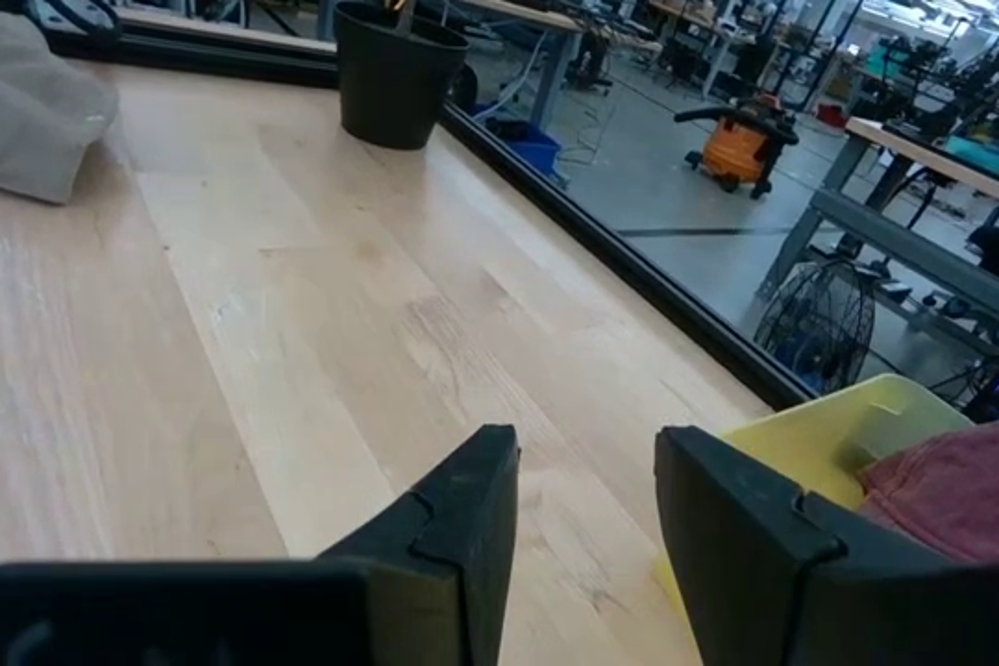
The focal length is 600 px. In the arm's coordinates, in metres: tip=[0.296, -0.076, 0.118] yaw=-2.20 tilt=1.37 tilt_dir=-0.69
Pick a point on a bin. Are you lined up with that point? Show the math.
Bin: pixel (818, 441)
Where the gripper would land if lowered vertically: below the picture
Offset right in the picture: about 0.177 m
Offset up in the picture: about 0.156 m
Picture right, in the arm's axes = (cos(yaw), sin(yaw)) = (cos(-2.20), sin(-2.20)) = (-0.589, -0.808)
Picture up, in the arm's axes = (-sin(yaw), cos(yaw)) = (0.808, -0.589)
Move = offset right * picture right + offset up * picture up = 0.177 * (-0.589, -0.808) + 0.156 * (0.808, -0.589) = (0.022, -0.235) m
Target = tip + move = (0.296, -0.076) + (0.022, -0.235) = (0.318, -0.311) m
Distance to move = sqrt(0.022^2 + (-0.235)^2) = 0.236 m
Lined up (within 0.02 m)? 0.236 >= 0.02, so no
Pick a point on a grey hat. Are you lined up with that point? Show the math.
Grey hat: pixel (26, 110)
Where the gripper would land if lowered vertically: below the picture
Offset right in the picture: about -0.271 m
Offset up in the picture: about 0.249 m
Picture right, in the arm's axes = (cos(yaw), sin(yaw)) = (cos(-2.20), sin(-2.20)) = (-0.589, -0.808)
Picture up, in the arm's axes = (-sin(yaw), cos(yaw)) = (0.808, -0.589)
Move = offset right * picture right + offset up * picture up = -0.271 * (-0.589, -0.808) + 0.249 * (0.808, -0.589) = (0.361, 0.072) m
Target = tip + move = (0.296, -0.076) + (0.361, 0.072) = (0.657, -0.004) m
Distance to move = sqrt(0.361^2 + 0.072^2) = 0.368 m
Lined up (within 0.02 m)? 0.368 >= 0.02, so no
